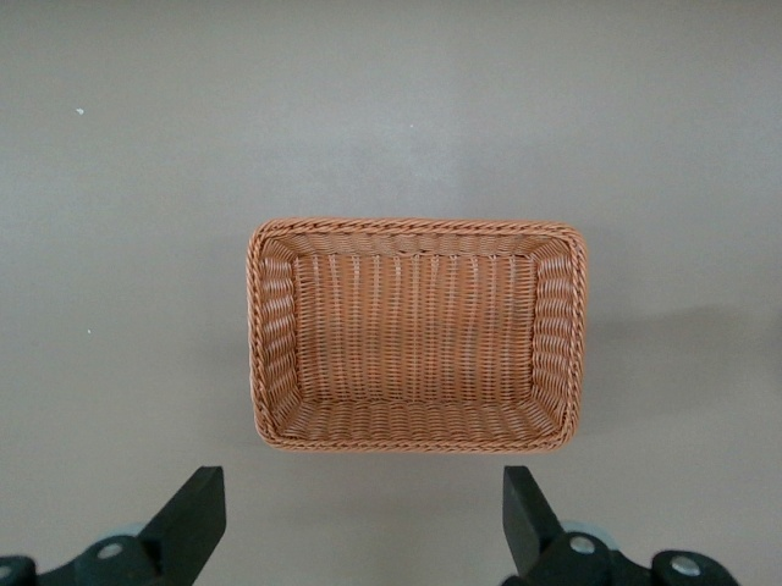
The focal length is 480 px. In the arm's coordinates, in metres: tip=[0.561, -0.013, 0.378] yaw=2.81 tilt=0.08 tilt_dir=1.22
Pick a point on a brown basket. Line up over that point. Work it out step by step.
Brown basket: at (406, 335)
Spot straight below the gripper: (386, 298)
Offset right in the image ≈ 0.022 m
Offset up in the image ≈ -0.043 m
Image right, in the arm's axes = (cos(yaw), sin(yaw)) = (cos(2.81), sin(2.81)) = (-0.946, 0.326)
Image up, in the arm's axes = (-sin(yaw), cos(yaw)) = (-0.326, -0.946)
Move = offset right × image right + offset up × image up = 0.022 × (-0.946, 0.326) + (-0.043) × (-0.326, -0.946) = (-0.007, 0.048) m
Goal = tip + move = (0.561, -0.013) + (-0.007, 0.048) = (0.554, 0.035) m
Distance to move = √((-0.007)² + 0.048²) = 0.049 m
Lined up already (within 0.02 m)? 0.049 ≥ 0.02, so no
